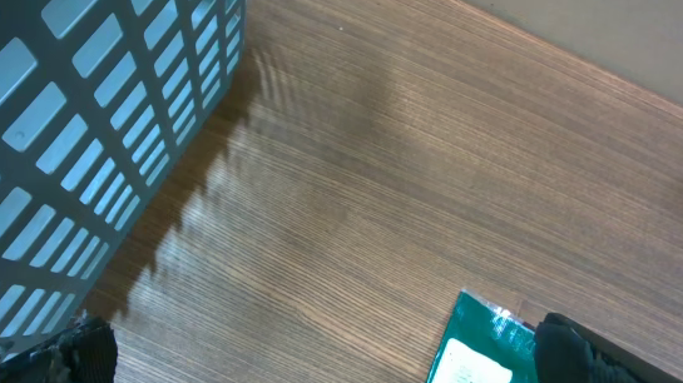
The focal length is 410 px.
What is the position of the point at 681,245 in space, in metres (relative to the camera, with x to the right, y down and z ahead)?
(0.317, 0.051, 0.386)

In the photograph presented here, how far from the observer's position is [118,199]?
243mm

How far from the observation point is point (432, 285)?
13.28 inches

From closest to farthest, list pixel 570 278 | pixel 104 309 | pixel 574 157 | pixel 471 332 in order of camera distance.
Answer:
pixel 104 309, pixel 471 332, pixel 570 278, pixel 574 157

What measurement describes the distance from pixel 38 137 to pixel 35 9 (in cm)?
4.8

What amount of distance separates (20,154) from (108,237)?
0.125 m

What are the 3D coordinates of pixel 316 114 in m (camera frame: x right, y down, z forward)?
(-0.024, -0.072, 0.379)

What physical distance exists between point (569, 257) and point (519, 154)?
0.341ft

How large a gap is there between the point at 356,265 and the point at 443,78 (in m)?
0.214

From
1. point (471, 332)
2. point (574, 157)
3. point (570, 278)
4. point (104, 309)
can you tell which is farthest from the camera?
point (574, 157)

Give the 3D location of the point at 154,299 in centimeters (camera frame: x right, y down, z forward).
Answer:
(-14.1, 8.2, 30.1)

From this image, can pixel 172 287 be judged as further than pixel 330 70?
No

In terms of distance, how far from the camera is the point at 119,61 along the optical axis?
177 millimetres

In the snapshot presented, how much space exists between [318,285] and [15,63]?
245 millimetres

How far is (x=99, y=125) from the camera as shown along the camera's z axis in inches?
7.27

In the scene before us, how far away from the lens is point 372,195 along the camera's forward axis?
358 millimetres

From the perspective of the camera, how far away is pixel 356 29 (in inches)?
16.64

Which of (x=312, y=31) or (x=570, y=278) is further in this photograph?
(x=312, y=31)

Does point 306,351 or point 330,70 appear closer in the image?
point 306,351

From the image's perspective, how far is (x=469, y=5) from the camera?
1.502ft

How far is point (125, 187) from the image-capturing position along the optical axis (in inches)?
9.59

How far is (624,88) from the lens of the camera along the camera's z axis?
447 millimetres

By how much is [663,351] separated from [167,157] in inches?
16.98
